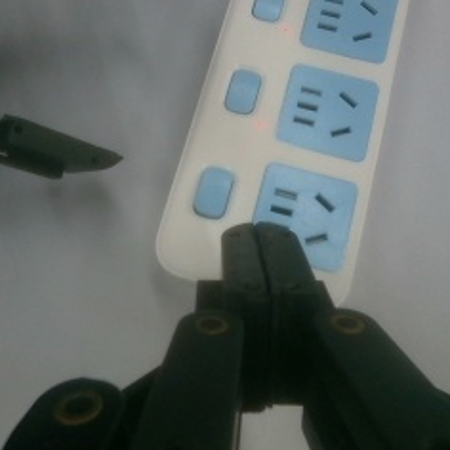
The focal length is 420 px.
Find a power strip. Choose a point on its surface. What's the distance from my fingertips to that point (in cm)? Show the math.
Where the fingertips would meet: pixel (251, 252), depth ≈ 11.2 cm
Power strip: pixel (277, 166), depth ≈ 15.3 cm
Ahead = object depth − fingertip depth = 15.3 − 11.2 = 4.1 cm
Right of the fingertips ≈ 1.3 cm
Down from the fingertips ≈ -2.9 cm
Straight-line distance = √(ahead² + right² + down²) = √(4.1² + 1.3² + (-2.9)²) = 5.2 cm
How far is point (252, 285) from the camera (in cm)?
8.3
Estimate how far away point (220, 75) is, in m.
0.16
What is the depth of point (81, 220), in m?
0.18
